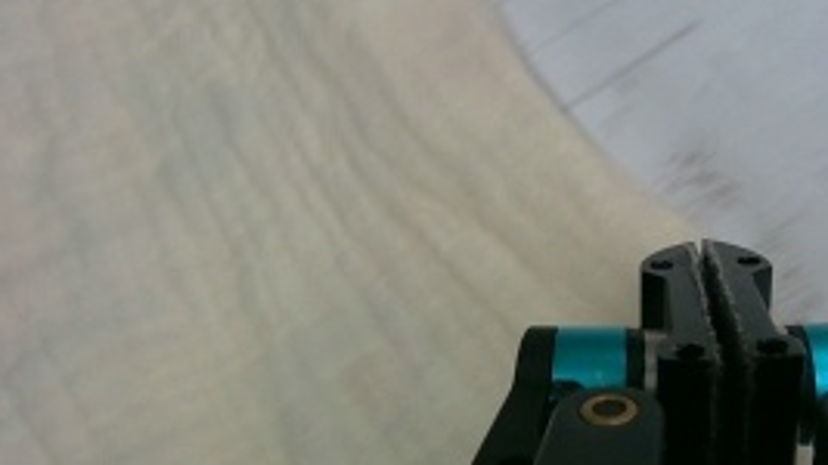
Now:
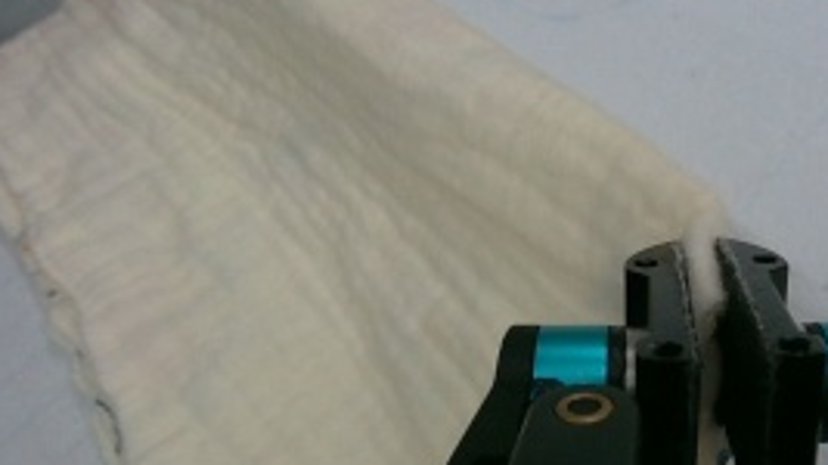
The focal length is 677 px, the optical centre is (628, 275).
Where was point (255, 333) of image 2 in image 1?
[484, 135]
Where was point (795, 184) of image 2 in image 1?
out of view
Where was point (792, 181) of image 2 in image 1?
out of view
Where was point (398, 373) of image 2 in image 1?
[661, 219]
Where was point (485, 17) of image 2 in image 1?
out of view
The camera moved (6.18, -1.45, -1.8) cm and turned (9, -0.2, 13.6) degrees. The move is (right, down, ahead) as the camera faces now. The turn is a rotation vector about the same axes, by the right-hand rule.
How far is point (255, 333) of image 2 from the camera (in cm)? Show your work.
Same point in image 1: (484, 135)
Lens distortion: small
Corrected for the turn = (484, 135) rotated by (-9, 0.2, -13.6) degrees = (473, 279)
Parallax in x = 473 - 255 = 218 px
Pixels from centre = 473 - 628 = -155 px
Depth = (focal length * move right - pixels from centre * move ahead) / parallax = (677 * 6.18 - (-155) * (-1.8)) / 218 = (4183.86 - 279) / 218 = 3904.86 / 218 = 17.9 cm
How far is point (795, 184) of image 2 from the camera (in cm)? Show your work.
Same point in image 1: out of view, so can't triangulate
Depth: about 15.7 cm
